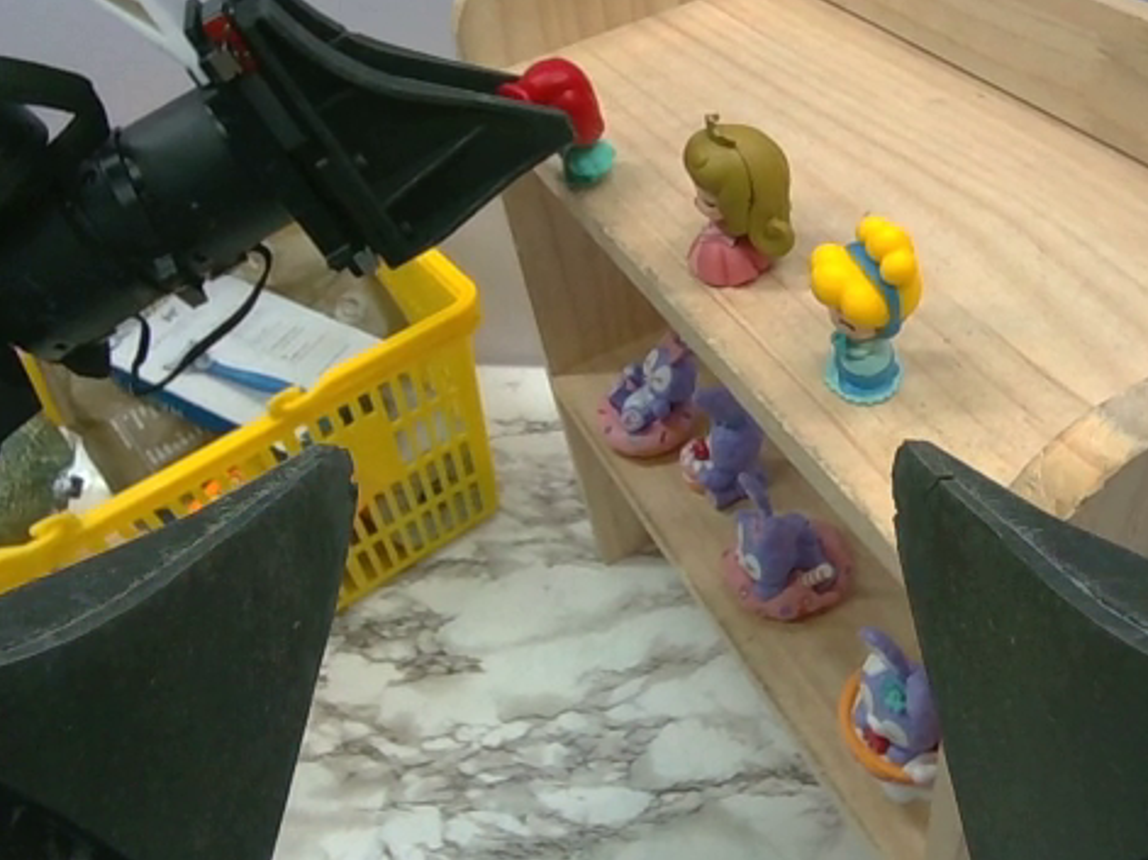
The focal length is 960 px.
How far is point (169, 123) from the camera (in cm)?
31.8
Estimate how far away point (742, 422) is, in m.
0.506
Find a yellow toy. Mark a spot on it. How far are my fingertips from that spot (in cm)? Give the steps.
Where the fingertips would meet: at (618, 465), depth ~ 14.9 cm
Yellow toy: at (864, 278), depth ~ 26.5 cm
Ahead = object depth - fingertip depth = 26.5 - 14.9 = 11.6 cm
Right of the fingertips ~ 6.3 cm
Down from the fingertips ~ -3.6 cm
Total distance = sqrt(ahead**2 + right**2 + down**2) = sqrt(11.6**2 + 6.3**2 + (-3.6)**2) = 13.7 cm
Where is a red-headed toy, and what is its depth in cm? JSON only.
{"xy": [556, 84], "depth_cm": 36.4}
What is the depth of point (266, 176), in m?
0.319
